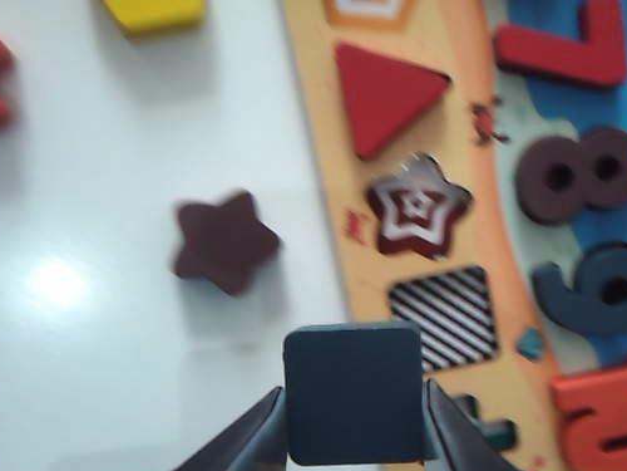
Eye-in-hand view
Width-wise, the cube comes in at 3.2 cm.
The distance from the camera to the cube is 13.4 cm.
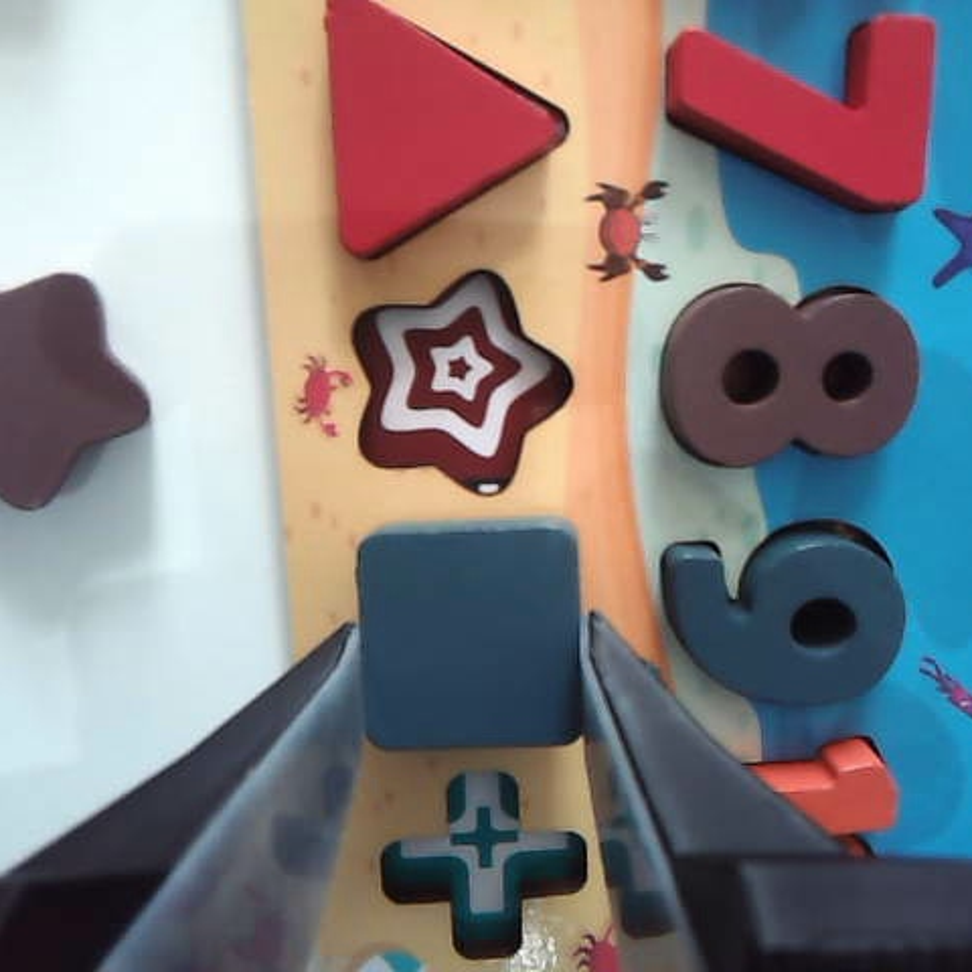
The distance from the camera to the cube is 13.4 cm.
